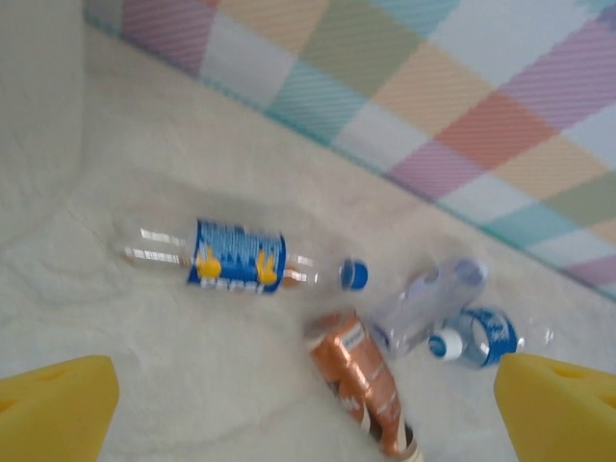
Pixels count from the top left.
* **more distant of pixel (210, 41) / pixel (75, 225):** pixel (210, 41)
* **far object pixel (358, 85) vs pixel (397, 28):** pixel (358, 85)
* **sensor-to-pixel (450, 155) distance:** 44.6 centimeters
* **pixel (276, 137) camera depth:** 43.6 centimeters
